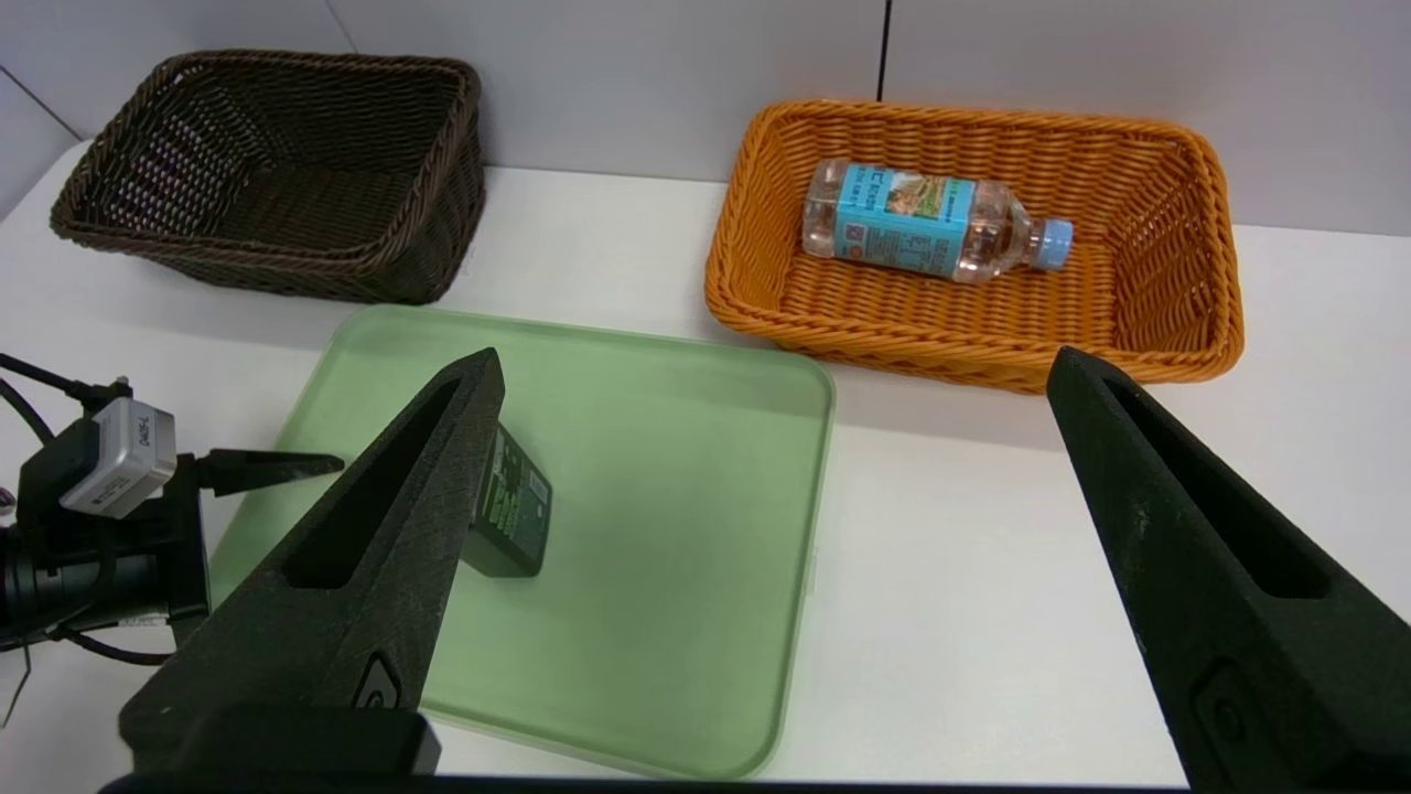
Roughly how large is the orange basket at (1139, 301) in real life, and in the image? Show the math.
True size ≈ 29.8 cm
Edge pixels: (716, 233), (1234, 265)
Size in pixels = √((1234 - 716)² + (265 - 233)²) = 519 px
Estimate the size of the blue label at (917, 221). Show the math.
True size ≈ 8.4 cm
Edge pixels: (838, 207), (966, 230)
Size in pixels = √((966 - 838)² + (230 - 207)²) = 130 px
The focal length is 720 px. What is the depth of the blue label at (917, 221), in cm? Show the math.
Depth = focal length × true size / size in pixels = 720 × 8.4 / 130 = 46.5 cm
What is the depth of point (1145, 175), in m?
0.470
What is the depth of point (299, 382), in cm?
54.6
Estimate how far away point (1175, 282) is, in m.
0.431
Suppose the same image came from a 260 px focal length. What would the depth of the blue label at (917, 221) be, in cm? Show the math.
Depth = focal length × true size / size in pixels = 260 × 8.4 / 130 = 16.8 cm
